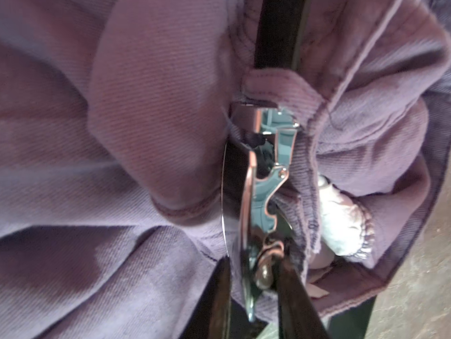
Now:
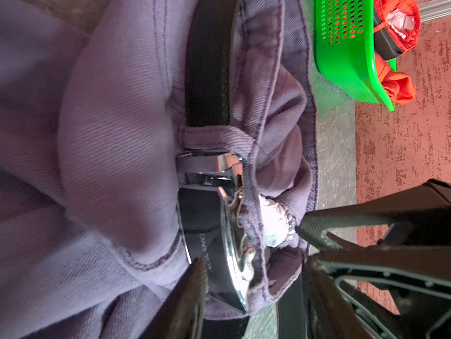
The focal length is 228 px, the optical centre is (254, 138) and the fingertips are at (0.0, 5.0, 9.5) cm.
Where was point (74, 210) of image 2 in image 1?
[92, 127]
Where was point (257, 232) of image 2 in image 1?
[304, 231]
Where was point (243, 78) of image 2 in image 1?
[345, 9]
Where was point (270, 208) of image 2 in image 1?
[340, 208]
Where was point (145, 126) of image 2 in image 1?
[188, 53]
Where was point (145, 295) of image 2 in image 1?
[181, 236]
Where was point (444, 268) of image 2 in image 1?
out of view
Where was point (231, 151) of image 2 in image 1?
[281, 108]
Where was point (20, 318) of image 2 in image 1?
[52, 210]
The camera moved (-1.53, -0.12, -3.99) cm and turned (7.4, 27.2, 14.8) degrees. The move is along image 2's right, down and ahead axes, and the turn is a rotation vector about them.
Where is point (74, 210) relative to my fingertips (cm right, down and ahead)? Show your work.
Match in image 1: (92, 127)
Lens distortion: small
Without the rotation = (92, 127) rotated by (-7.4, -27.2, -14.8) degrees = (-182, 257)
Disparity in x = -182 − 74 = -256 px
Pixels from centre = -182 − 254 = -436 px
Depth = (focal length × move right − pixels from centre × move ahead) ÷ disparity = (228 × (-1.53) − (-436) × (-3.99)) ÷ (-256) = (-348.84 − 1739.64) ÷ (-256) = -2088.48 ÷ (-256) = 8.2 cm
Right of the camera ≈ -6.5 cm
Down from the camera ≈ 2.4 cm
From the fingertips = (right, down, depth) − fingertips = (-6.5, 2.4, 8.2) − (0.0, 5.0, 9.5) = (-6.5, -2.6, -1.3) cm
Between the fingers? no
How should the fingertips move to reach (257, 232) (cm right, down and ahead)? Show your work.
Match in image 1: (304, 231)
Lens distortion: small
Without the rotation = (304, 231) rotated by (-7.4, -27.2, -14.8) degrees = (222, 263)
Disparity in x = 222 − 257 = -35 px
Pixels from centre = 222 − 254 = -32 px
Depth = (focal length × move right − pixels from centre × move ahead) ÷ disparity = (228 × (-1.53) − (-32) × (-3.99)) ÷ (-35) = (-348.84 − 127.68) ÷ (-35) = -476.52 ÷ (-35) = 13.6 cm
Right of the camera ≈ 0.1 cm
Down from the camera ≈ 5.2 cm
From the fingertips = (right, down, depth) − fingertips = (0.1, 5.2, 13.6) − (0.0, 5.0, 9.5) = (0.1, 0.2, 4.1) cm
Between the fingers? no
